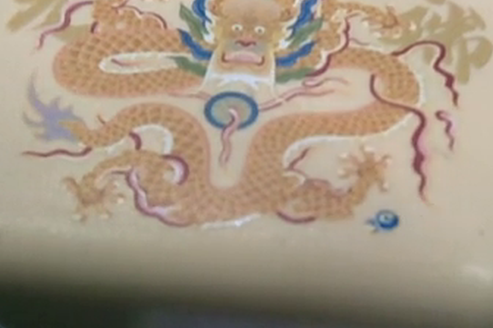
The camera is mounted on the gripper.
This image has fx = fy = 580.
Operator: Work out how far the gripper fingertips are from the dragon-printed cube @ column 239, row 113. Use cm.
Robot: I'd put it at 10.6 cm.
